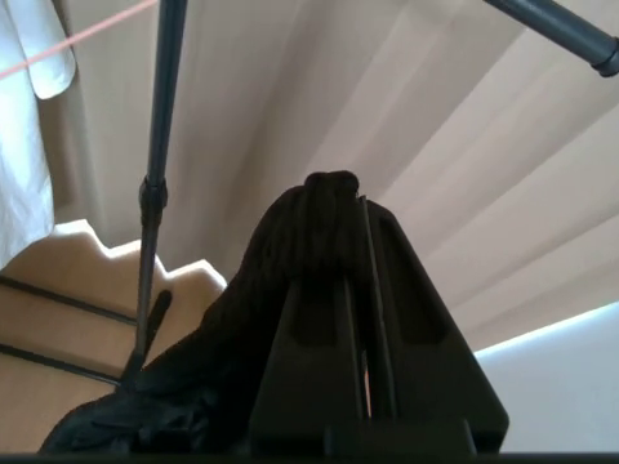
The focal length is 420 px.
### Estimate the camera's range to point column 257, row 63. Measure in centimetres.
~68.0 cm.

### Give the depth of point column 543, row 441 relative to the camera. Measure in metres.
~0.960 m.

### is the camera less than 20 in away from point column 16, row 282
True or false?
False.

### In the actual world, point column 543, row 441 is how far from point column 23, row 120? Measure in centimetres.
~124.9 cm.

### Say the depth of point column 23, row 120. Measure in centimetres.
~69.4 cm.

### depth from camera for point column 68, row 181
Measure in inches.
~40.2 in.

